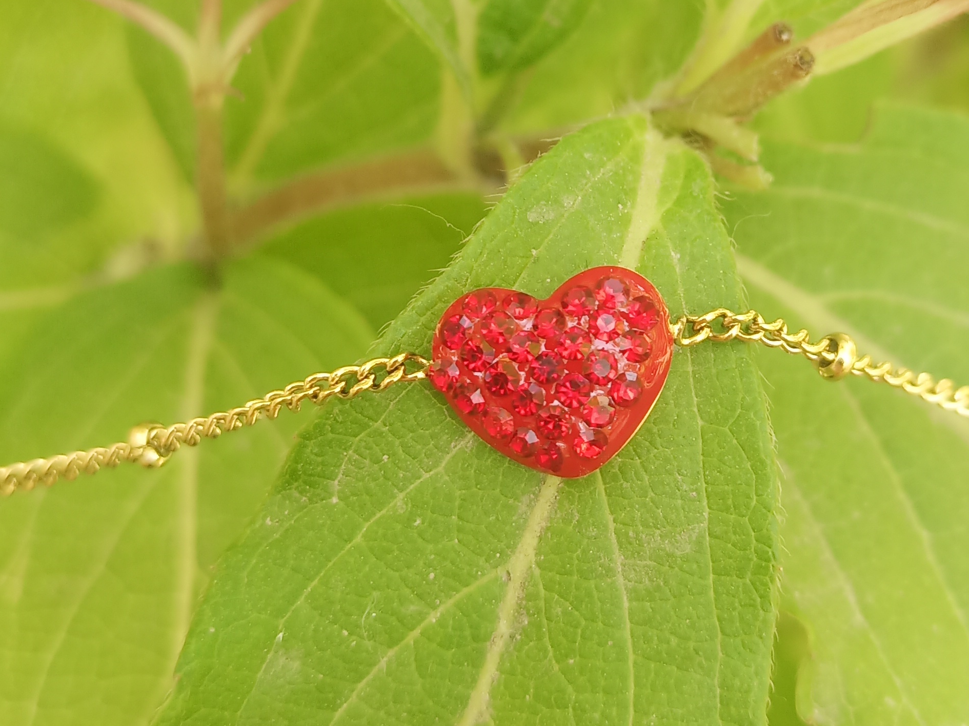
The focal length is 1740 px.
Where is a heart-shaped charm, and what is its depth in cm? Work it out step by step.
Pixel: (556, 368)
Edges: (431, 383), (670, 346)
Size in pixels = √((670 - 431)² + (383 - 346)²) = 242 px
Real size ≈ 1.2 cm
Distance from the camera = focal length × real size / size in pixels = 1740 × 1.2 / 242 = 8.6 cm
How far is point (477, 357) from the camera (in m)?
0.086
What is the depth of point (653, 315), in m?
0.086
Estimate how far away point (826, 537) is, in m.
0.094
